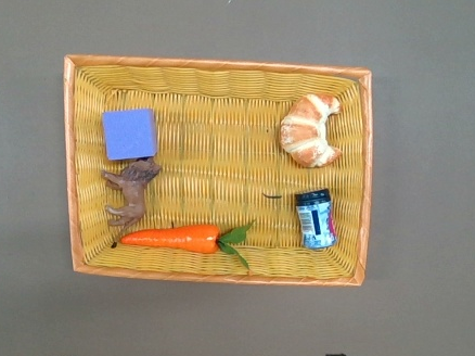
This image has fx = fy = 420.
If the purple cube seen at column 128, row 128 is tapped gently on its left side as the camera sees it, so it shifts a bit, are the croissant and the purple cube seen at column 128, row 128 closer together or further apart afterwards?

closer together

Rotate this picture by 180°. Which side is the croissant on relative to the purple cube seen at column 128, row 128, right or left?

left

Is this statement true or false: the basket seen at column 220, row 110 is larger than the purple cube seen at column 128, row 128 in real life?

true

